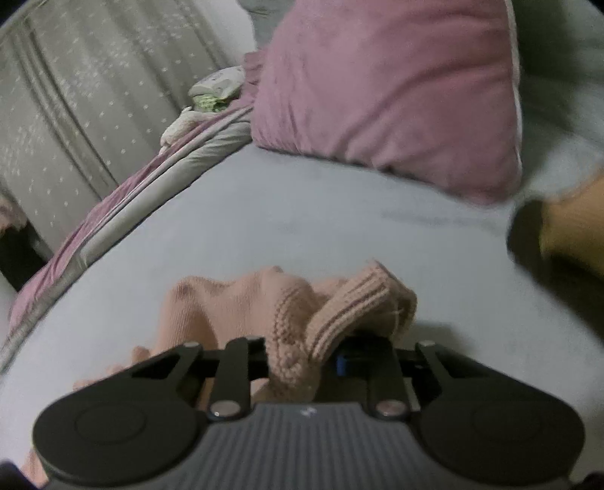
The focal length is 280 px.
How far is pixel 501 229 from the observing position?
0.187m

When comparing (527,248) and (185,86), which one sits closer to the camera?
(527,248)

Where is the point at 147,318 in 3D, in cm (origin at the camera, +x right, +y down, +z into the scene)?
(-21.8, 8.0, 33.2)

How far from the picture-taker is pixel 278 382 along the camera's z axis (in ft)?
0.295

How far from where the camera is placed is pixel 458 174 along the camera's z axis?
0.210 m

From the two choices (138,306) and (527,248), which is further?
(138,306)

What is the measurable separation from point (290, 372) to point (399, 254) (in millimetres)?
158

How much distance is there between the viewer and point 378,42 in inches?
7.58

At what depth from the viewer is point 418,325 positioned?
0.558ft

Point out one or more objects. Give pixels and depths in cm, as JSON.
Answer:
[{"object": "ribbed cuff", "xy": [355, 302], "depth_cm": 9.7}]

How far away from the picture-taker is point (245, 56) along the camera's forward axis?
1.014 meters

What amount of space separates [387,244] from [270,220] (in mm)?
171

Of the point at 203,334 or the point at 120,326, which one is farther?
the point at 120,326

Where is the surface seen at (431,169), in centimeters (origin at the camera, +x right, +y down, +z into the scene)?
(11.4, -8.2, 23.0)

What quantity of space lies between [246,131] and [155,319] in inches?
23.63

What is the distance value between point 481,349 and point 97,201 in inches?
94.72

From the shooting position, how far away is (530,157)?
0.708 ft

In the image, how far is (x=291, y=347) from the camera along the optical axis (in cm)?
9.5
